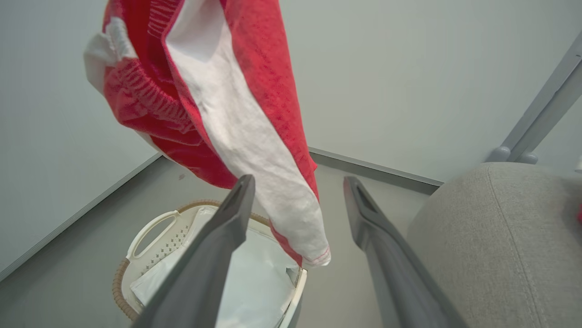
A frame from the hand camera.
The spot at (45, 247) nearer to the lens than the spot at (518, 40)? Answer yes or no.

No

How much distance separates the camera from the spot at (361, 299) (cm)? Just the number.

47.8

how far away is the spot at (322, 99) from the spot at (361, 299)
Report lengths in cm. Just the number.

50.8

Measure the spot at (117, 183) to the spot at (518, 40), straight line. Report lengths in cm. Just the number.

99.1

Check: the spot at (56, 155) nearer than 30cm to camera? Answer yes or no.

No

